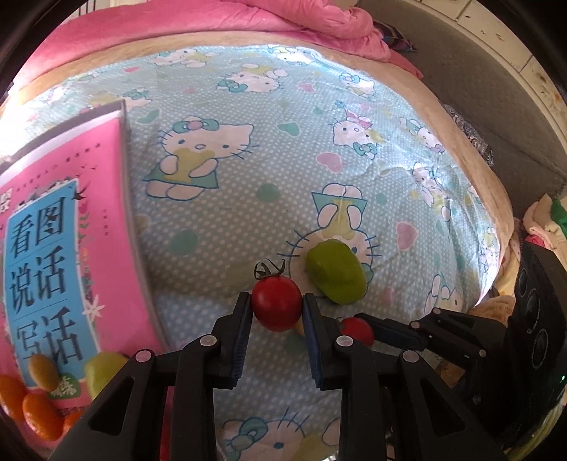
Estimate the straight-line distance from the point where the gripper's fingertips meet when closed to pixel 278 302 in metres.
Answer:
0.023

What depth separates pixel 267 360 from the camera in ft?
0.446

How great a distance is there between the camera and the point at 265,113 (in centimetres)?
23.0

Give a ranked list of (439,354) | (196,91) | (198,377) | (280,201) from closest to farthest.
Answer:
(198,377) → (439,354) → (280,201) → (196,91)

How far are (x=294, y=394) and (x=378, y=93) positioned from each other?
56.4 cm

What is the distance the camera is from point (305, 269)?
0.172 m

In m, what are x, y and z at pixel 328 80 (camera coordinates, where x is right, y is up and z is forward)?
(0.094, 0.311, 0.326)

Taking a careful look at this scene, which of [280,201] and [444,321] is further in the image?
[280,201]

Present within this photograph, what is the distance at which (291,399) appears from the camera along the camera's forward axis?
126 mm

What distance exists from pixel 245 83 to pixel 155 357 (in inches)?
13.04

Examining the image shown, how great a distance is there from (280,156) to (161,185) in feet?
0.384

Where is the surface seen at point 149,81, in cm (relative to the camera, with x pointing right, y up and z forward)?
(-18.8, 23.4, 20.9)

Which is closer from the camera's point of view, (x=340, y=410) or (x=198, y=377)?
(x=198, y=377)

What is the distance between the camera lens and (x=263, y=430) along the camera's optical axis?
0.366 feet

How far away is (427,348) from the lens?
122 millimetres

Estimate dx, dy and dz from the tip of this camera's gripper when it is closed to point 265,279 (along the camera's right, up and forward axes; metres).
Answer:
(-0.007, 0.015, -0.015)

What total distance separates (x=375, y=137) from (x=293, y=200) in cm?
19.8

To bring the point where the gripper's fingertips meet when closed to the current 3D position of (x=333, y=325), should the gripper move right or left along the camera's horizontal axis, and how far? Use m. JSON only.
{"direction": "right", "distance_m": 0.025}

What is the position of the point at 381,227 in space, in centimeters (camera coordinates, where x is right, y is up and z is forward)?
(10.8, 1.7, 21.2)

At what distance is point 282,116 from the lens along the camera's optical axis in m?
0.238

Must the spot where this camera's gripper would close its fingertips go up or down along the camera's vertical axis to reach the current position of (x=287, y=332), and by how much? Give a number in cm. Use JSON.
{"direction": "down", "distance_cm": 3.0}

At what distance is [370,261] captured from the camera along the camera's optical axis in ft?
0.630

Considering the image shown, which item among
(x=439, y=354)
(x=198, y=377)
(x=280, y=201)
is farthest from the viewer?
(x=280, y=201)

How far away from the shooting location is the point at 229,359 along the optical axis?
0.240 feet

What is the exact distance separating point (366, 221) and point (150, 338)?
0.697 ft

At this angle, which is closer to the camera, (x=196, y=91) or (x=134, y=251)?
(x=134, y=251)

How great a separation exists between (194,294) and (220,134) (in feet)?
0.520
